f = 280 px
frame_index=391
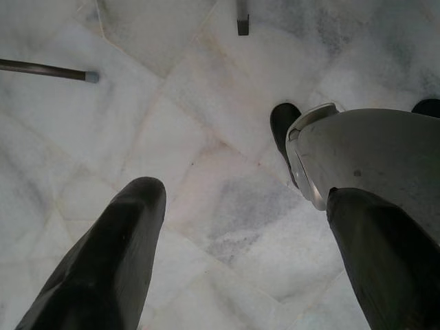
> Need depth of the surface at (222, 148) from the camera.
The depth is 25.1 inches.
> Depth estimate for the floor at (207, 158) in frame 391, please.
25.4 inches or so.
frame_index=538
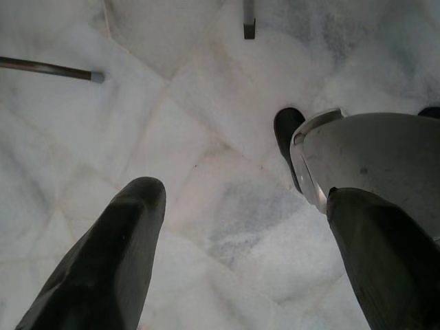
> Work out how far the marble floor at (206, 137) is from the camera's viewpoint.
Somewhere near 25.1 inches.
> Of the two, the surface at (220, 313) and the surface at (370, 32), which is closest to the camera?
The surface at (370, 32) is nearer the lens.
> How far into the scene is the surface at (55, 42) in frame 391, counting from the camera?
Approximately 25.2 inches.
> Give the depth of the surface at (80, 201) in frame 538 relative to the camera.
Close to 28.3 inches.
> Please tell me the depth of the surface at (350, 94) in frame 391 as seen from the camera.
I'd say 23.0 inches.
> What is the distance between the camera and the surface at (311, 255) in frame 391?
Estimated at 25.7 inches.
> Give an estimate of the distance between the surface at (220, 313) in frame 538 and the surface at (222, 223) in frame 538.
Best guess: 9.5 inches.
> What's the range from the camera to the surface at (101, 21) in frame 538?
The depth is 24.5 inches.
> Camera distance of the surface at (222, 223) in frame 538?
It's about 26.2 inches away.
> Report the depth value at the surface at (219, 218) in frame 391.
Roughly 26.2 inches from the viewpoint.
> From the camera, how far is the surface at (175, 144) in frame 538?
Close to 25.7 inches.
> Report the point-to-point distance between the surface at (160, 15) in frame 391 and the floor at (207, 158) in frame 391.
Straight line: 12.7 inches.
